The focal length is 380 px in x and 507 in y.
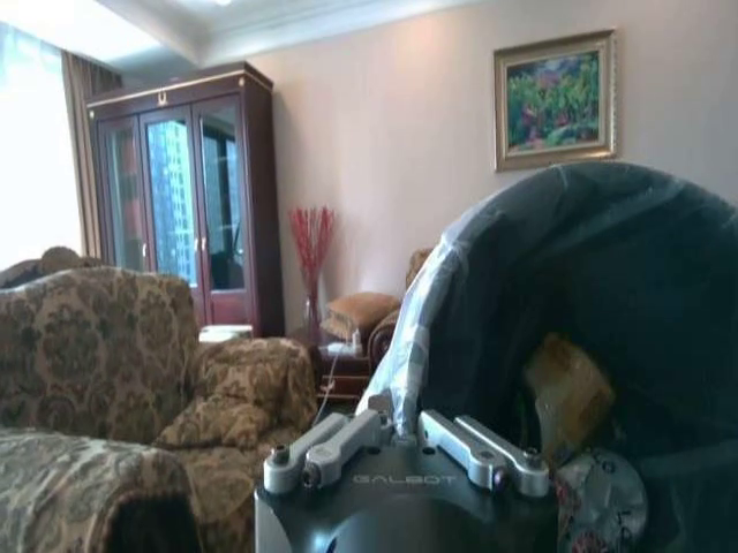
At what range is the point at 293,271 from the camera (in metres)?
3.224

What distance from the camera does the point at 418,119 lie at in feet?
9.499

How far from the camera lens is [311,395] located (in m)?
1.702

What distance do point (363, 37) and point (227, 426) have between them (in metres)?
2.470

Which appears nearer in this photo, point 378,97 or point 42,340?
point 42,340

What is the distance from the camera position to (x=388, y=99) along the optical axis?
2.945 meters

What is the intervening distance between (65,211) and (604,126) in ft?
14.075

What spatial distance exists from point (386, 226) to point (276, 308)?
1.064m

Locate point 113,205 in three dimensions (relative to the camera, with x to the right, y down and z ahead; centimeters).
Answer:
(-229.9, -49.4, 325.0)

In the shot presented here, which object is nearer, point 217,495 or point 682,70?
point 217,495

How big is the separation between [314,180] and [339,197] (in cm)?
25.2

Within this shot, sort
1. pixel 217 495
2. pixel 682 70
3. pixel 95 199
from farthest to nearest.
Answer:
pixel 95 199, pixel 682 70, pixel 217 495

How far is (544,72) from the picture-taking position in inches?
103.59

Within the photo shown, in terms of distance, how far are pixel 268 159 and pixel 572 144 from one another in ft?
7.643

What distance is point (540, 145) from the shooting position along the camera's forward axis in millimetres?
2687

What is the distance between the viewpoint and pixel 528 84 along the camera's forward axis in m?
2.663

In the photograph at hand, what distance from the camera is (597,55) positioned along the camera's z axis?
2.541 meters

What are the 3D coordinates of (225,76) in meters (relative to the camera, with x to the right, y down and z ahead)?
(-1.120, -1.146, 2.776)

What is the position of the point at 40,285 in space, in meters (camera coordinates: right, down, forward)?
(-1.198, 0.012, 1.325)

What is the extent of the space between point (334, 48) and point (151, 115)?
1.562 meters

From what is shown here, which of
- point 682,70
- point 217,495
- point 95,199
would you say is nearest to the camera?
point 217,495

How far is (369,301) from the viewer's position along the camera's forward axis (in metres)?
2.644
